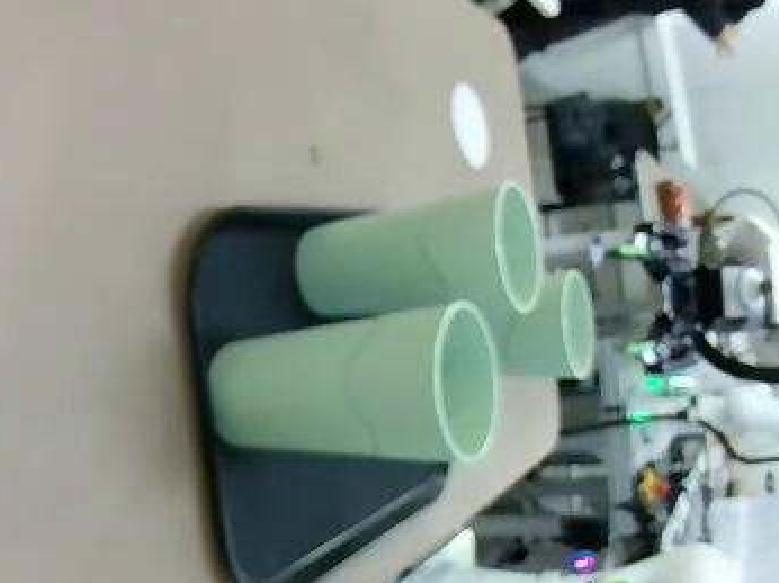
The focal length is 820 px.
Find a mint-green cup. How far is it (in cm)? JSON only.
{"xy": [395, 386], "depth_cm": 41.3}
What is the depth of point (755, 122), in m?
4.28
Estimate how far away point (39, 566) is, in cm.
41.0
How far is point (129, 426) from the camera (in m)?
0.49
